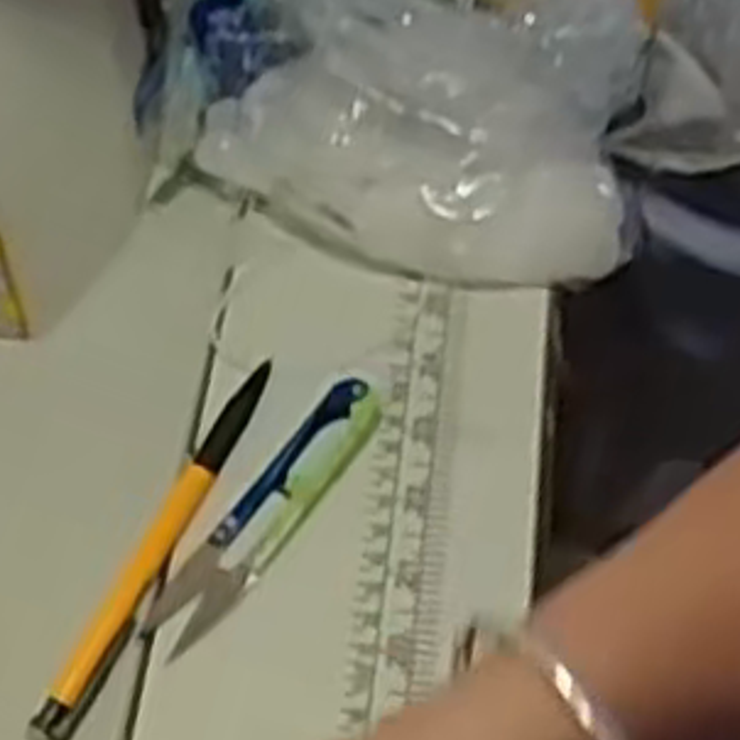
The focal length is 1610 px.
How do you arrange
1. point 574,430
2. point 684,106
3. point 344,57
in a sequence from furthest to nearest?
point 574,430, point 684,106, point 344,57

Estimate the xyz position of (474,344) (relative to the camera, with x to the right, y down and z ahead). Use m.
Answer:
(0.035, -0.009, 0.534)

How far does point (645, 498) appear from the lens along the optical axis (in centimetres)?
71.5

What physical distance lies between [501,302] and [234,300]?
0.304 ft

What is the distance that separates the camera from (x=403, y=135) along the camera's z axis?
0.532m

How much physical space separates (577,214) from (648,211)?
0.264ft

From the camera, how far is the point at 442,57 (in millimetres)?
504

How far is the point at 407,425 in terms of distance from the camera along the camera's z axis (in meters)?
0.520

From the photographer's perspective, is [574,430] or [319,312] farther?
[574,430]

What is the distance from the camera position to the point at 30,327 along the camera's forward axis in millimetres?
553

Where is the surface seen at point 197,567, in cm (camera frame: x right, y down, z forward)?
(-5.3, 6.0, 49.9)

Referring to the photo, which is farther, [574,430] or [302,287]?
[574,430]

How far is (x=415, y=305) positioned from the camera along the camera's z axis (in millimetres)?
546

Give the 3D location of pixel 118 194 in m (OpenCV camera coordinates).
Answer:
(-0.088, -0.062, 0.565)

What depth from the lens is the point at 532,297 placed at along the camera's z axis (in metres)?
0.542

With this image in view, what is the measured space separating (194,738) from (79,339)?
0.140 metres

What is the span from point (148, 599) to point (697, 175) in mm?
266

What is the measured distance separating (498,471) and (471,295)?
0.214 feet

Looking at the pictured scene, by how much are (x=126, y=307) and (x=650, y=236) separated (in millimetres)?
206

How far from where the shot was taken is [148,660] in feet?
1.594

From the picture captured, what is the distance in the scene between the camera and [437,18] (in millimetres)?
490

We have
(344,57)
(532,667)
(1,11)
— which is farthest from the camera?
(344,57)

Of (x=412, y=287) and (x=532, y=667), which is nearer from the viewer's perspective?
(x=532, y=667)
